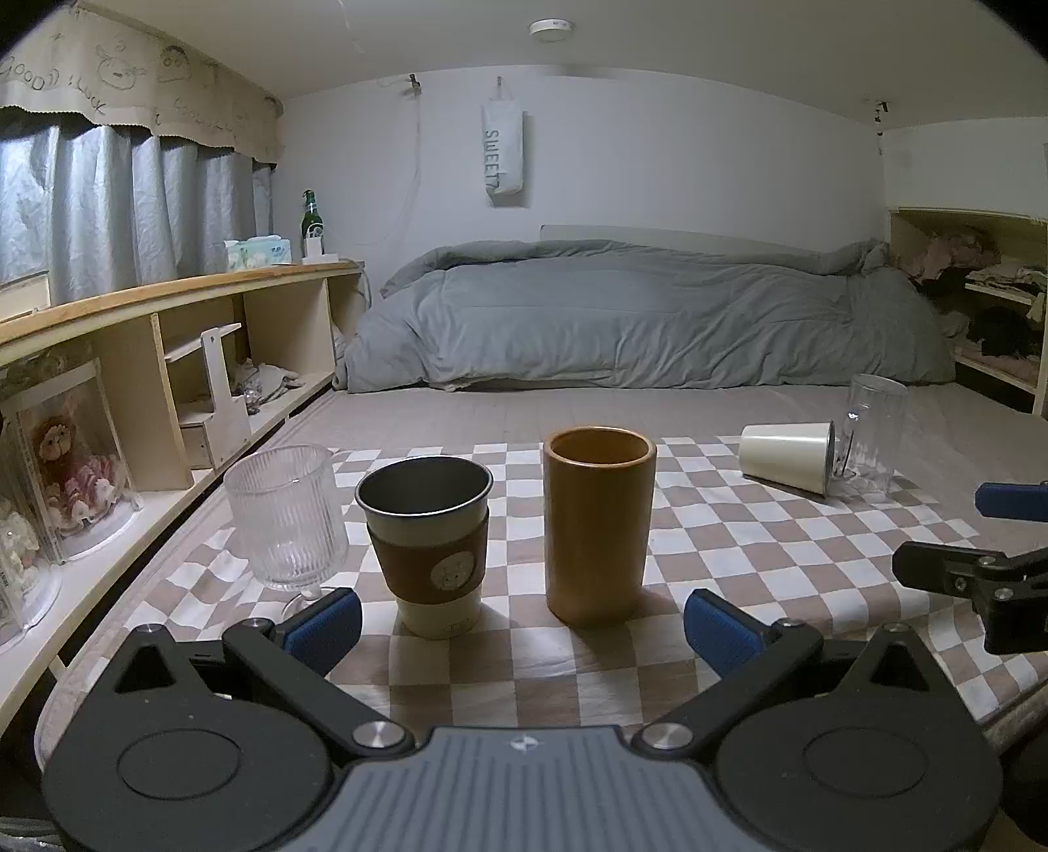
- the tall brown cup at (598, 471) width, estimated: 2.6 inches
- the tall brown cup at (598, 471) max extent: 5.3 inches
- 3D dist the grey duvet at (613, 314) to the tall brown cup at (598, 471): 39.0 inches
